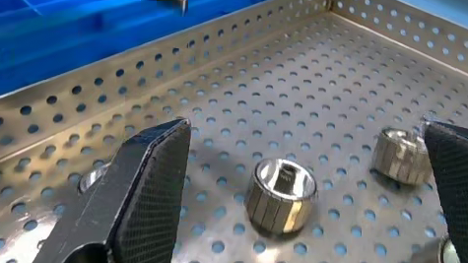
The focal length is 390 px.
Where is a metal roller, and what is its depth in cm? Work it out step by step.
Pixel: (281, 196)
Opposite edges: (269, 232), (292, 163)
Size in the image = √((292 − 269)² + (232 − 163)²) = 73 px
Actual size ≈ 3.8 cm
Distance from the camera = focal length × actual size / size in the image = 390 × 3.8 / 73 = 20.3 cm
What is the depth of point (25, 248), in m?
0.188
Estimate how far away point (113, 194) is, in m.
0.065
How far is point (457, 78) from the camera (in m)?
0.346
